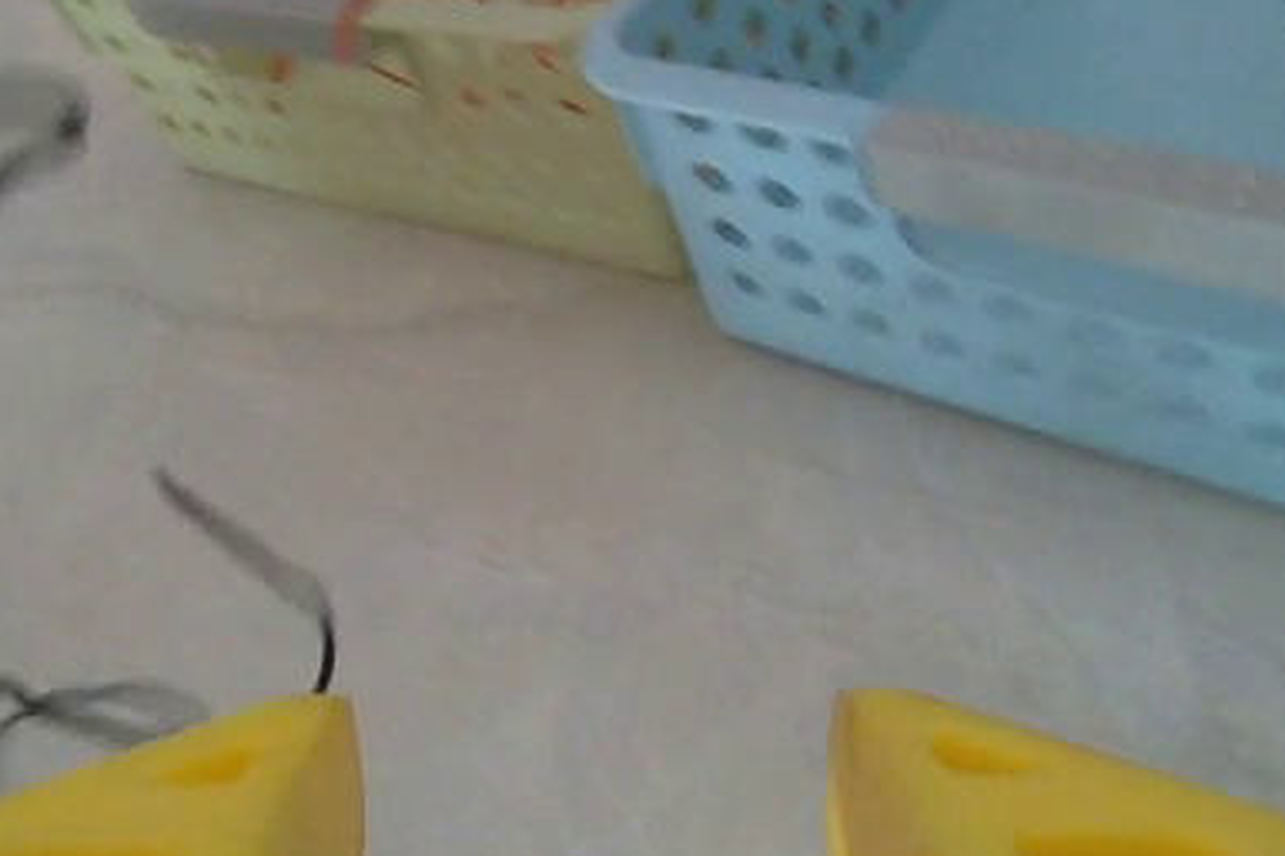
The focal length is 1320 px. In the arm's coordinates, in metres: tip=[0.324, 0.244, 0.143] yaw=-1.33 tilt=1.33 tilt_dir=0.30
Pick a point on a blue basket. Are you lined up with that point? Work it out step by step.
Blue basket: pixel (998, 128)
Going straight down, the gripper lands: below the image
Error right in the image ≈ 0.054 m
Error up in the image ≈ 0.115 m
Image right, in the arm's axes = (cos(yaw), sin(yaw)) = (cos(-1.33), sin(-1.33)) = (0.238, -0.971)
Image up, in the arm's axes = (-sin(yaw), cos(yaw)) = (0.971, 0.238)
Move = error right × image right + error up × image up = 0.054 × (0.238, -0.971) + 0.115 × (0.971, 0.238) = (0.125, -0.025) m
New position = tip + move = (0.324, 0.244) + (0.125, -0.025) = (0.449, 0.219) m
Length of the move = √(0.125² + (-0.025)²) = 0.127 m
Lined up (within 0.02 m)? 0.127 ≥ 0.02, so no
